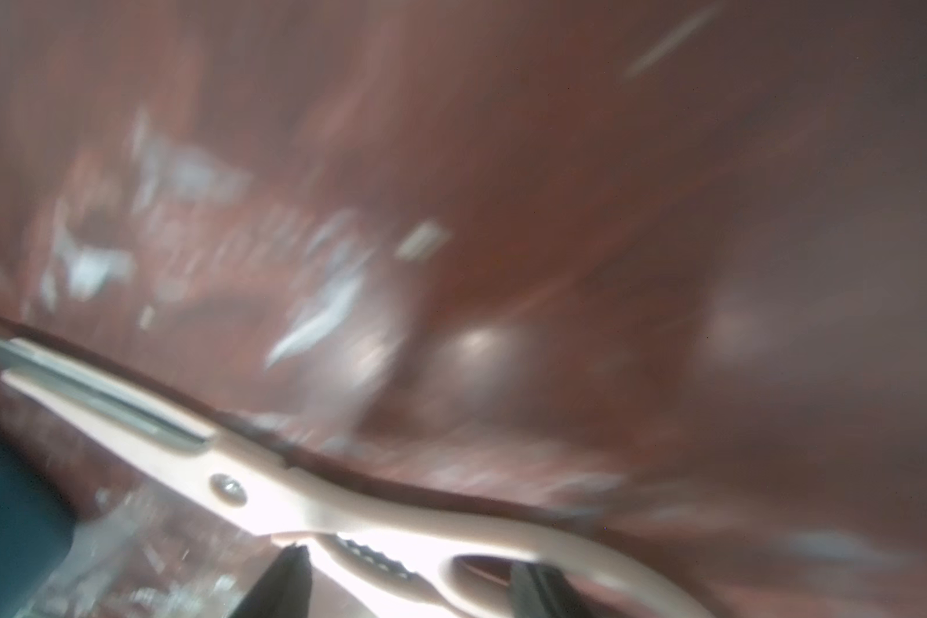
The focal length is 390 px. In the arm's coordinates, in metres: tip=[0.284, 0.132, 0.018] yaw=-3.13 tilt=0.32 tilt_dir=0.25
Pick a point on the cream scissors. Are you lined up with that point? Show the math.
Cream scissors: pixel (424, 595)
Going straight down, the gripper lands at: (416, 546)
Error right in the image ≈ 0.002 m
Error up in the image ≈ -0.025 m
Image right, in the arm's axes = (cos(yaw), sin(yaw)) = (cos(-3.13), sin(-3.13)) = (-1.000, -0.012)
Image up, in the arm's axes = (-sin(yaw), cos(yaw)) = (0.012, -1.000)
Move = error right × image right + error up × image up = 0.002 × (-1.000, -0.012) + (-0.025) × (0.012, -1.000) = (-0.002, 0.025) m
New position = tip + move = (0.284, 0.132) + (-0.002, 0.025) = (0.282, 0.157) m
Distance to move = √((-0.002)² + 0.025²) = 0.025 m
Lined up (within 0.02 m)? 0.025 ≥ 0.02, so no
